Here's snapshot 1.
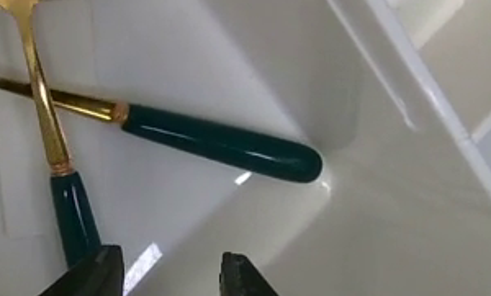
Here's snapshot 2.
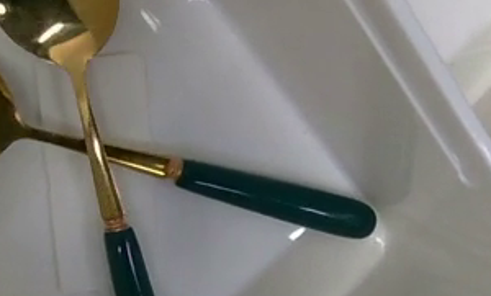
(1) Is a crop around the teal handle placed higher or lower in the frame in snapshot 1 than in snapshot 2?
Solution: Higher.
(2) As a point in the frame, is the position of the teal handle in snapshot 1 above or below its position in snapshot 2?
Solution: Above.
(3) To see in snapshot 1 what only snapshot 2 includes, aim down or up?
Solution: Up.
